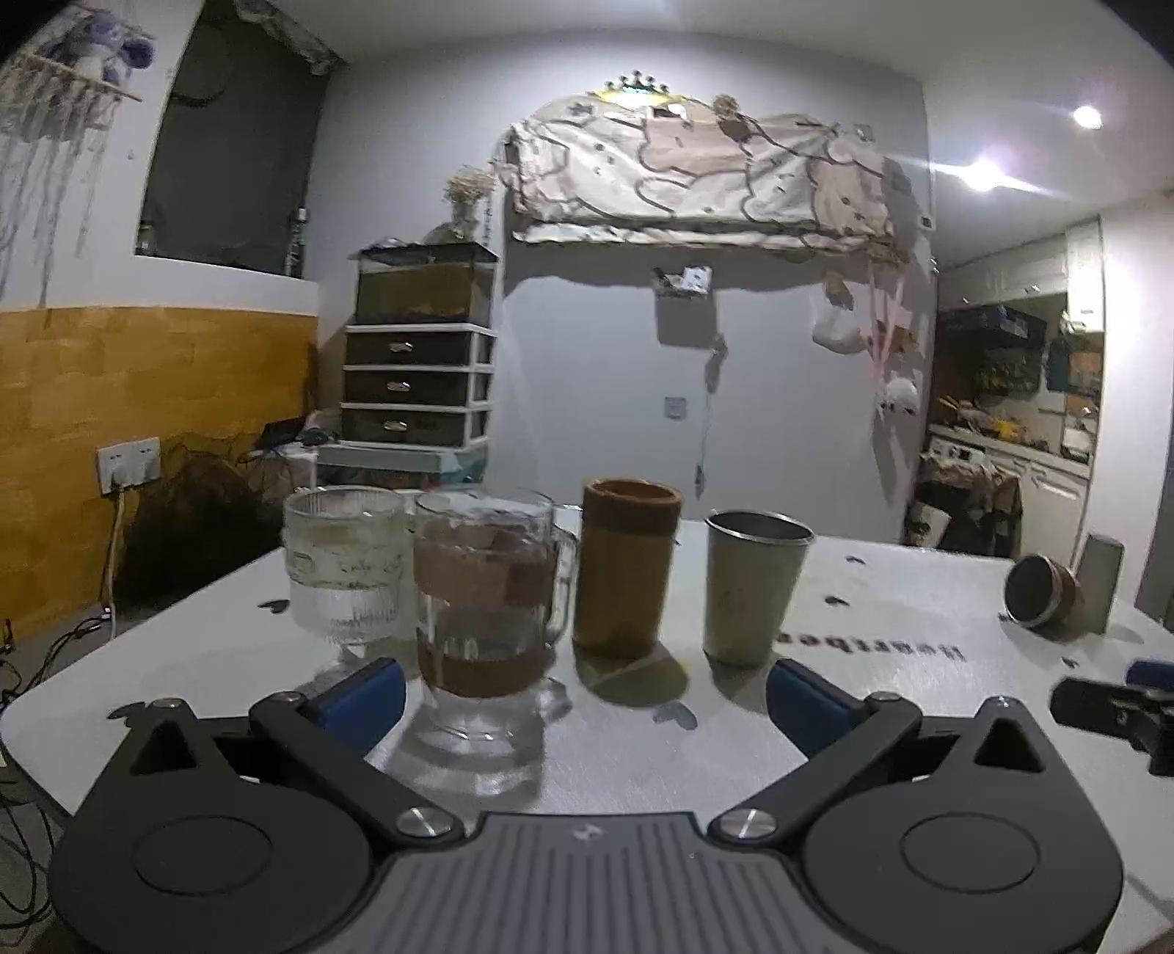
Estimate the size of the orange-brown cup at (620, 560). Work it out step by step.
True size ≈ 12.8 cm
Edge pixels: (603, 655), (636, 480)
Size in pixels = √((636 − 603)² + (655 − 480)²) = 178 px
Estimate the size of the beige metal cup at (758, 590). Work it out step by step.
True size ≈ 11.4 cm
Edge pixels: (757, 666), (761, 512)
Size in pixels = √((761 − 757)² + (666 − 512)²) = 154 px
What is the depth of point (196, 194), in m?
0.81
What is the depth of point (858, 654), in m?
0.40
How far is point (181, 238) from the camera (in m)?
0.81
